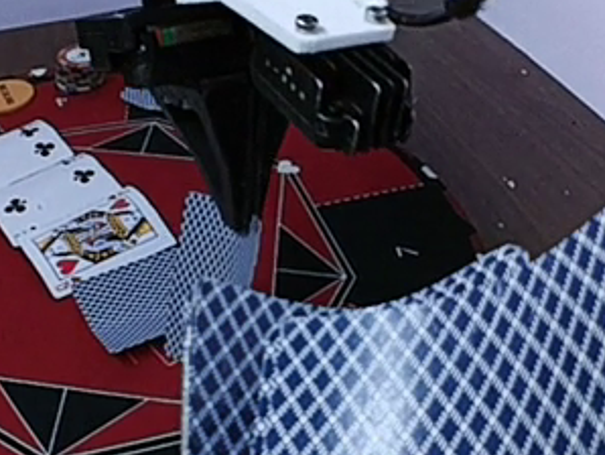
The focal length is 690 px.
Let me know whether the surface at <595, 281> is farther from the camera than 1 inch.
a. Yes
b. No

a

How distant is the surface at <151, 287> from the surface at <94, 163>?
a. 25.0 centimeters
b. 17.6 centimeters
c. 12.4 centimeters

c

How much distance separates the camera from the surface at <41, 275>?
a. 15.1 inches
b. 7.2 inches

a

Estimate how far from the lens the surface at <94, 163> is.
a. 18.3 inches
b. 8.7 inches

a

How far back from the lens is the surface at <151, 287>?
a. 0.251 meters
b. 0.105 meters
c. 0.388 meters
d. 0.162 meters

c

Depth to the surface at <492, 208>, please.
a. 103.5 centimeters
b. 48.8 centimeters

b

